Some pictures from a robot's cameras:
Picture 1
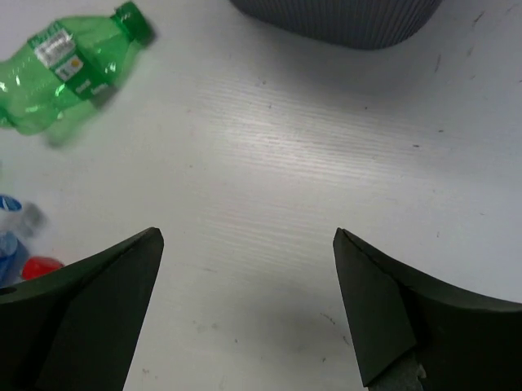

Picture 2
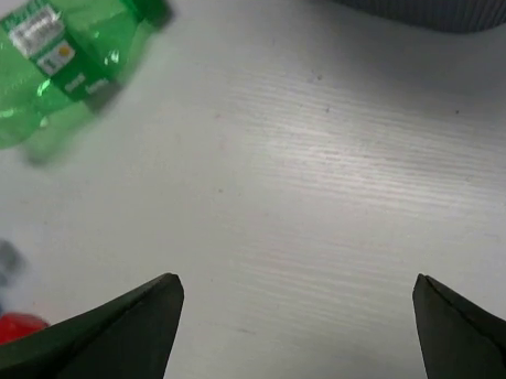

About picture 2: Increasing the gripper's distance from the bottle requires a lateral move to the right.
